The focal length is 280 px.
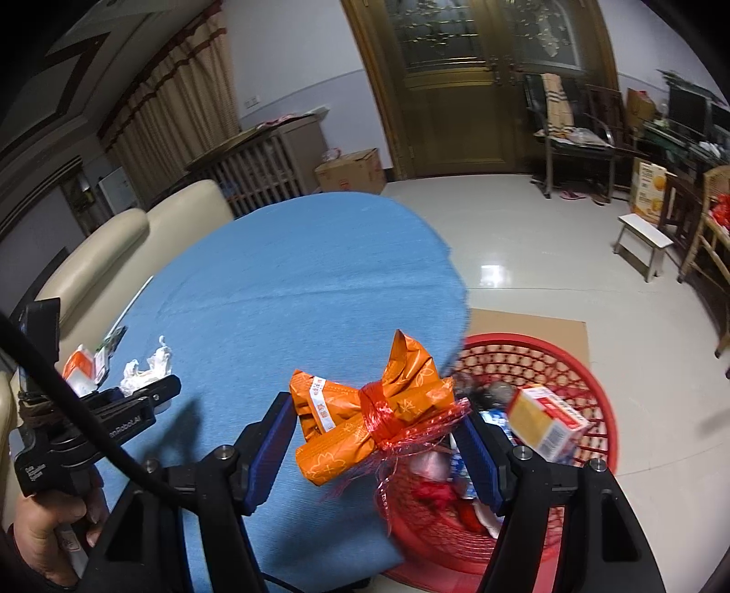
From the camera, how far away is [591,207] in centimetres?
140.5

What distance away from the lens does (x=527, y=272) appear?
1.152 meters

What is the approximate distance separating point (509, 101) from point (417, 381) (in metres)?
2.621

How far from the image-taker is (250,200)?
2.150 m

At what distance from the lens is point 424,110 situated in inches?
73.62

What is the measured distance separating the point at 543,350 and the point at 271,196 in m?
2.351

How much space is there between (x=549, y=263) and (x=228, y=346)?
54.35 inches

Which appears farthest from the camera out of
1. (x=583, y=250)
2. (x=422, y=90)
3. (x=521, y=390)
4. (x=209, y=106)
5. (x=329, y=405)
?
(x=209, y=106)

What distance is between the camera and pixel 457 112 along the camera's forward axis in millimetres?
1804

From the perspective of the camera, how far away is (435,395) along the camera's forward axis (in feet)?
0.329

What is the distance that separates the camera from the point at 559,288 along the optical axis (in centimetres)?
103.0

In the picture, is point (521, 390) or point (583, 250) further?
point (583, 250)

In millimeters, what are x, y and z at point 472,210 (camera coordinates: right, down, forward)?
(686, -727, 1676)

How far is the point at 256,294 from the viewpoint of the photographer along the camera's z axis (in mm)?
386

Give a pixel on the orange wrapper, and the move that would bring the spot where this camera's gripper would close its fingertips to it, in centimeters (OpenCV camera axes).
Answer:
[365, 415], offset (-0.2, 0.0, -2.7)

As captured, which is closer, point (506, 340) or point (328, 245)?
point (506, 340)

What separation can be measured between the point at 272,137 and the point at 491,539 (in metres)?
2.323

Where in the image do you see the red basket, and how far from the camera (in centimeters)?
(563, 359), 24.4 centimeters

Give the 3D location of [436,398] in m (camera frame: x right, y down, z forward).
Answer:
(0.025, 0.029, 0.099)
